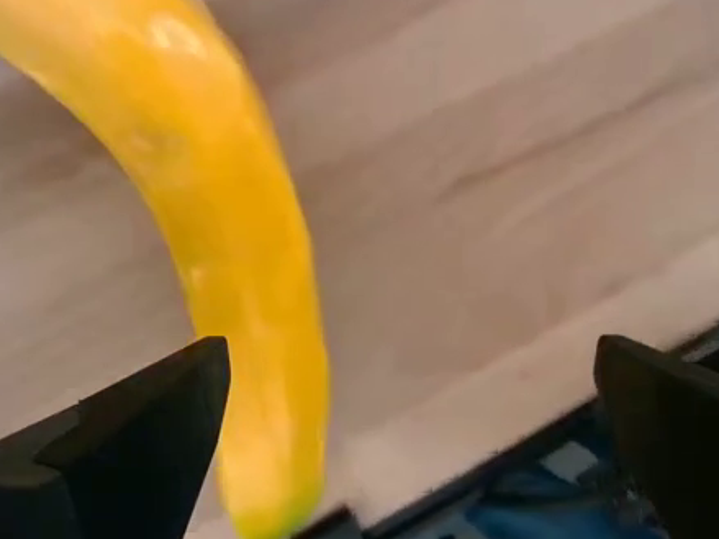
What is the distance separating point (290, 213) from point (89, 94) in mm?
45

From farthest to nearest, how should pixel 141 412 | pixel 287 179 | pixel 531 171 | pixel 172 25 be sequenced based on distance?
pixel 531 171
pixel 287 179
pixel 172 25
pixel 141 412

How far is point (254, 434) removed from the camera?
133 mm

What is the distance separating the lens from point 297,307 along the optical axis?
0.124 metres

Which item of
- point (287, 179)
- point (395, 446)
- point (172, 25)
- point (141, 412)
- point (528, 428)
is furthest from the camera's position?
point (528, 428)

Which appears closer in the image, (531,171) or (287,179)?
(287,179)

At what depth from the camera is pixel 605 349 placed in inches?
3.94

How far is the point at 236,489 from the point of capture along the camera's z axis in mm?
139

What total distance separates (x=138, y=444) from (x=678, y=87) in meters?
0.187

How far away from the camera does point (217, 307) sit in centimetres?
12.0

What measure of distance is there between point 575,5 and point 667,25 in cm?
3.6

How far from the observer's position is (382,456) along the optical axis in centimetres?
19.1

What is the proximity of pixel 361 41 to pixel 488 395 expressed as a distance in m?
0.132

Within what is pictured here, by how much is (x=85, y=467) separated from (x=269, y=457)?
79mm

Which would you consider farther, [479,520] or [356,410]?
[479,520]

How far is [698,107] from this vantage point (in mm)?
178

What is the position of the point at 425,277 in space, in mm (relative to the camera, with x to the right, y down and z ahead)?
(21, 3, 167)

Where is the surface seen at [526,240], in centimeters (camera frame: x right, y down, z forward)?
(5.5, -1.0, 17.5)

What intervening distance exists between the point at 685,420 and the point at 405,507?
5.87 inches

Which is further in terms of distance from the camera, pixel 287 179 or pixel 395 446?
pixel 395 446

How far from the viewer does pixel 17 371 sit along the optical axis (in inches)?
5.31

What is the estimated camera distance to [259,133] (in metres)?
0.108

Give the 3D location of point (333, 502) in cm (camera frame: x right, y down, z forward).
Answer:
(-1.0, 8.5, 19.2)
